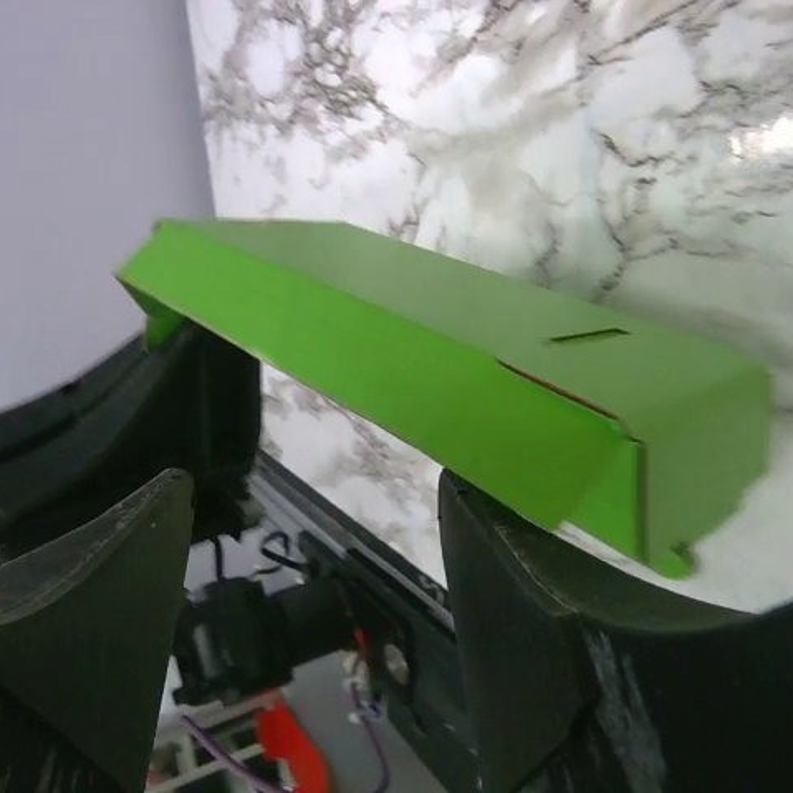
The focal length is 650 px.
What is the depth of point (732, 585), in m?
0.222
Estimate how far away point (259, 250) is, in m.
0.179
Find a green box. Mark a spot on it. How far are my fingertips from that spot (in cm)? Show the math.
Where the fingertips would meet: at (313, 485), depth ≈ 14.9 cm
Green box: at (618, 424), depth ≈ 11.6 cm
Forward = object depth − fingertip depth = 11.6 − 14.9 = -3.3 cm
Right of the fingertips ≈ 5.6 cm
Down from the fingertips ≈ -1.5 cm
Straight-line distance = √(forward² + right² + down²) = √((-3.3)² + 5.6² + (-1.5)²) = 6.7 cm
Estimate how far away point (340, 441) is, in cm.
51.1
